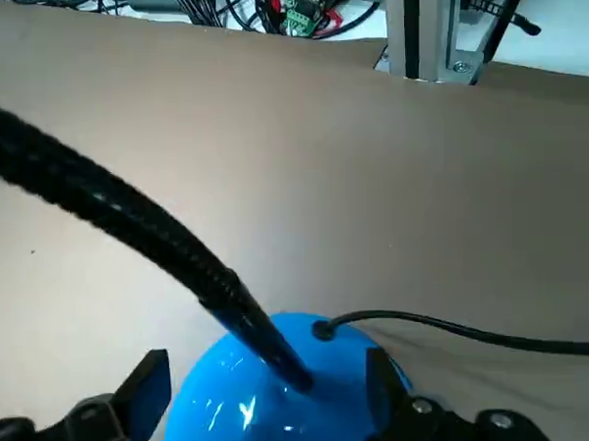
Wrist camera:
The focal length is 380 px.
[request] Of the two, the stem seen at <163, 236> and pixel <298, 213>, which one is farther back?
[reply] pixel <298, 213>
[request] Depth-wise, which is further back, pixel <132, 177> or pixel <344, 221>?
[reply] pixel <132, 177>
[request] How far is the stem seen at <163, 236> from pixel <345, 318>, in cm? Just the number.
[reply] 16.1
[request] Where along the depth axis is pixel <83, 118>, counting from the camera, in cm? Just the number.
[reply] 39.0
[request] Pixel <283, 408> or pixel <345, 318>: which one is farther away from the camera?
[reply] pixel <345, 318>
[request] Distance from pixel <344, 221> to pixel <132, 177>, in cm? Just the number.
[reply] 19.1
